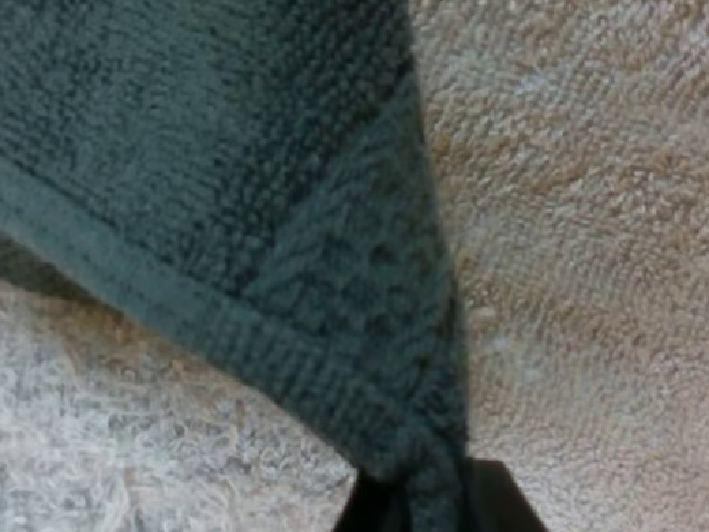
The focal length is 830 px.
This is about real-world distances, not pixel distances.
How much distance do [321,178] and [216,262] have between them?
0.02 meters

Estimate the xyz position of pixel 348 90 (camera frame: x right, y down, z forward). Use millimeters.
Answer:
(-1, -25, 118)

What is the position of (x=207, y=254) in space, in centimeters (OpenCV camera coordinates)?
(-2.0, -0.2, 11.4)

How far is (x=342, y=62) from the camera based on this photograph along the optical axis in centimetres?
11.7

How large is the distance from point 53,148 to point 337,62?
4.0 cm

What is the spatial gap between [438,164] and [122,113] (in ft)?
0.15

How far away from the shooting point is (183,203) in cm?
11.4

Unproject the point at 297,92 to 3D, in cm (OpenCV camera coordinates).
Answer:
(-0.8, -2.4, 11.5)

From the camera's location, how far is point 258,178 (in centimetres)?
11.5

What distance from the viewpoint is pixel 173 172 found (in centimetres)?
11.4

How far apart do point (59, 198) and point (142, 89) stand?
19mm

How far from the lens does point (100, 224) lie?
0.12 m

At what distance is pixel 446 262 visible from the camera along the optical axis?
132mm

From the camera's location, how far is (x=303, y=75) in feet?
0.38

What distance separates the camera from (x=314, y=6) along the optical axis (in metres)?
0.12

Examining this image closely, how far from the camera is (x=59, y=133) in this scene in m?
0.12

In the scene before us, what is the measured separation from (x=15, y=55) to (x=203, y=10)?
0.03 m
